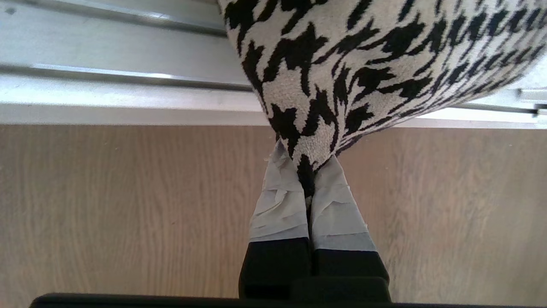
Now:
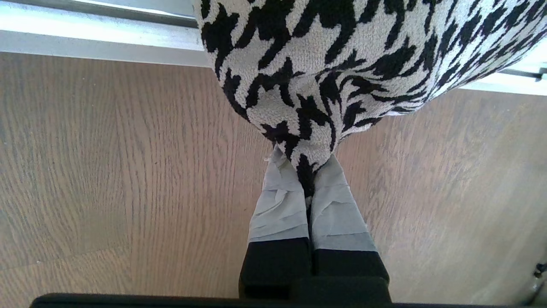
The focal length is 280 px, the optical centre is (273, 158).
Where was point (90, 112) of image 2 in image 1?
[110, 176]
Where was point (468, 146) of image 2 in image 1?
[478, 183]
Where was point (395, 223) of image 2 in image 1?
[418, 270]
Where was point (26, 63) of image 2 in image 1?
[54, 132]
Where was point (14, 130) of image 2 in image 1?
[35, 199]
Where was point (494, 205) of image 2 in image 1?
[515, 243]
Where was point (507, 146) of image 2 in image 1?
[517, 180]
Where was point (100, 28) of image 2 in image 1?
[130, 96]
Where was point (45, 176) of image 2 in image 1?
[60, 245]
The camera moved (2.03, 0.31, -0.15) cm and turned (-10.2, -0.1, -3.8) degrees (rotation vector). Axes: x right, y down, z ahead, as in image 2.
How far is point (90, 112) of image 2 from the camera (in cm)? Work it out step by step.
Match in image 1: (110, 176)
Lens distortion: small
Corrected for the turn = (110, 176) rotated by (10.2, 0.1, 3.8) degrees = (110, 115)
Shift in x = 110 − 90 = 20 px
Pixels from centre = 110 − 273 = -163 px
Depth = (focal length × move right − pixels from centre × move ahead) ÷ shift = (280 × 2.03 − (-163) × (-0.15)) ÷ 20 = (568.4 − 24.45) ÷ 20 = 543.95 ÷ 20 = 27.2 cm
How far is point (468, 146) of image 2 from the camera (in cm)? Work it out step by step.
Match in image 1: (478, 183)
Lens distortion: small
Corrected for the turn = (478, 183) rotated by (10.2, 0.1, 3.8) degrees = (477, 147)
Shift in x = 477 − 468 = 9 px, too small to triangulate
Depth by eye ≈ 62.0 cm
